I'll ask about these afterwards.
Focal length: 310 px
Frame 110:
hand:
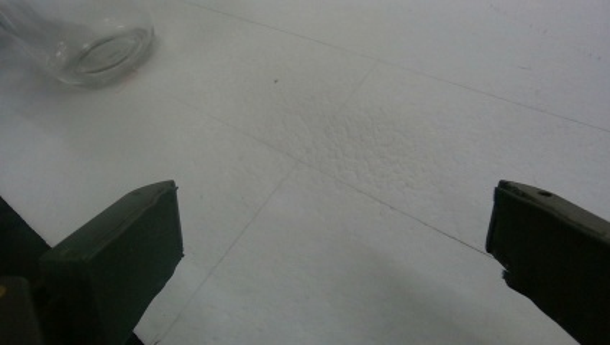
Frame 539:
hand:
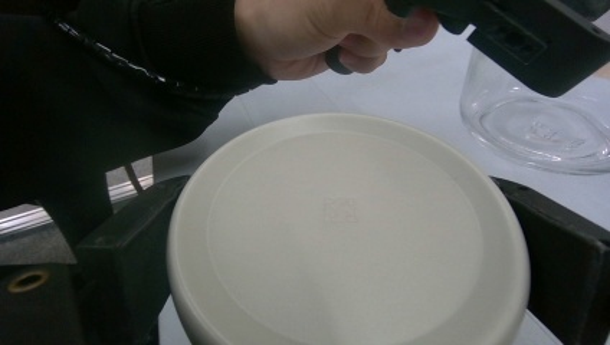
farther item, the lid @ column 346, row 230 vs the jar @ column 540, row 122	the jar
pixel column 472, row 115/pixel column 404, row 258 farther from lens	pixel column 472, row 115
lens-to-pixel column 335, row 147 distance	87 millimetres
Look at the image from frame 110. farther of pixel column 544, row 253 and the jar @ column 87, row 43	the jar @ column 87, row 43
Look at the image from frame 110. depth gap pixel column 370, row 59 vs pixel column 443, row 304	82 millimetres
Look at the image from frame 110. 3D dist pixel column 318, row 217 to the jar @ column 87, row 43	256 millimetres
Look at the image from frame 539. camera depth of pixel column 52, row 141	240 millimetres
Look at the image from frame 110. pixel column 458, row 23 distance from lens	218 millimetres
